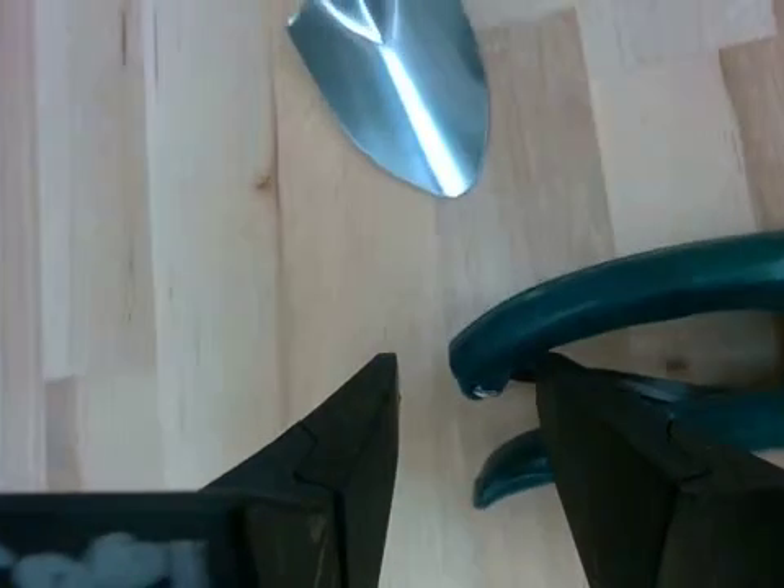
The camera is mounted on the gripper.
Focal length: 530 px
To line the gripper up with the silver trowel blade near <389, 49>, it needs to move 2 cm to the left.
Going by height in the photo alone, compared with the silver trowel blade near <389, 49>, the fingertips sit lower.
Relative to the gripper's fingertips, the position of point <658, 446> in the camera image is lower.
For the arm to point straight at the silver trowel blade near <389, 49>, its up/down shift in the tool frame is 7 cm up.
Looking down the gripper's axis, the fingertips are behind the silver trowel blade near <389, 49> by 6 cm.
